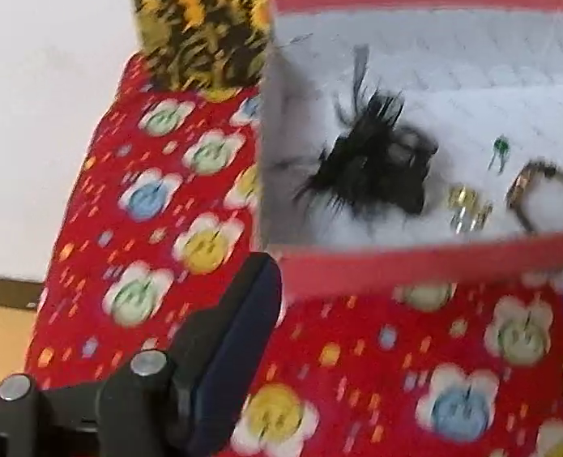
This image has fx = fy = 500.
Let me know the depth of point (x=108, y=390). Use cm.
7.8 cm or so.
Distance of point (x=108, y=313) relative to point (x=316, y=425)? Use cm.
About 13.0 cm, straight-line.
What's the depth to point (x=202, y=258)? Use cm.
The camera is 28.9 cm from point (x=202, y=258).
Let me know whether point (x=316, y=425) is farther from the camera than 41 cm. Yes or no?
No
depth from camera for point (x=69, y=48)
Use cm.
Approximately 42.8 cm.
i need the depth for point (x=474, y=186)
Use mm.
It's roughly 290 mm from the lens.
